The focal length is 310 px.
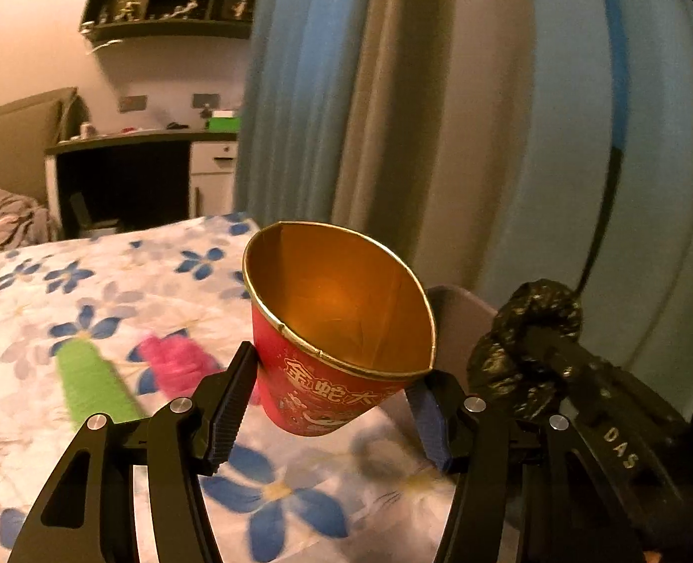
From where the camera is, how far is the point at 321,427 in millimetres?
114

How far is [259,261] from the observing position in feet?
0.341

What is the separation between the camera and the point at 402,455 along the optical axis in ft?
0.722

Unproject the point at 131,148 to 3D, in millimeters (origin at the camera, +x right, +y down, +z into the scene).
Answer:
(-1010, -626, 1070)

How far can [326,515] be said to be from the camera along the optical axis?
0.168m

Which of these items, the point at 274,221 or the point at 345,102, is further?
the point at 274,221

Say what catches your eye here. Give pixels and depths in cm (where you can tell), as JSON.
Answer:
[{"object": "red paper cup", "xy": [332, 344]}, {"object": "flowered bedspread", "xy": [33, 333]}, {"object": "desk", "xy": [132, 174], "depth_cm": 113.8}]

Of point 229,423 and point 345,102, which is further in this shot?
point 345,102

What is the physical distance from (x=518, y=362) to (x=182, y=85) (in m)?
1.978

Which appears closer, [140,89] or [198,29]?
[198,29]

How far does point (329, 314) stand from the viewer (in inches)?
5.04

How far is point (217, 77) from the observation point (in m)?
1.405

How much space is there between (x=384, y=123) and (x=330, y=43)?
0.276 m

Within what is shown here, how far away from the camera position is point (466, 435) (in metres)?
0.065

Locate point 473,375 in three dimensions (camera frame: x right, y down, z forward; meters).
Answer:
(0.072, 0.053, 0.155)

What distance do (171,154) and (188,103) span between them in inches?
22.79

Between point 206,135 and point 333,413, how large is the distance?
4.467 ft

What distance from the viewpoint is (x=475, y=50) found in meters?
0.296
